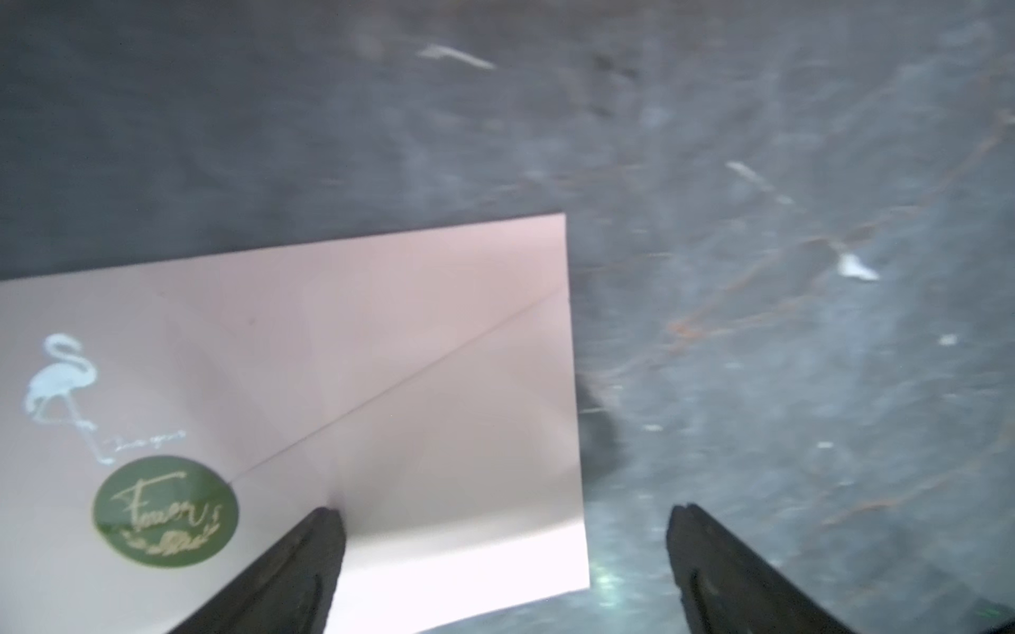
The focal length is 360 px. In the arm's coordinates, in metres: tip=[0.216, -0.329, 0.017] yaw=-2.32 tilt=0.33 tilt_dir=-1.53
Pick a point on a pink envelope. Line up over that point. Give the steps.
Pink envelope: pixel (384, 357)
Spot straight below the gripper: (496, 492)
Gap right in the image ≈ -0.028 m
Gap up in the image ≈ 0.042 m
Image right, in the arm's axes = (cos(yaw), sin(yaw)) = (cos(-2.32), sin(-2.32)) = (-0.681, -0.732)
Image up, in the arm's axes = (-sin(yaw), cos(yaw)) = (0.732, -0.681)
Move = gap right × image right + gap up × image up = -0.028 × (-0.681, -0.732) + 0.042 × (0.732, -0.681) = (0.050, -0.008) m
Target = tip + move = (0.216, -0.329) + (0.050, -0.008) = (0.266, -0.337) m
Length of the move = √(0.050² + (-0.008)²) = 0.051 m
Already lined up (within 0.02 m)? 0.051 ≥ 0.02, so no
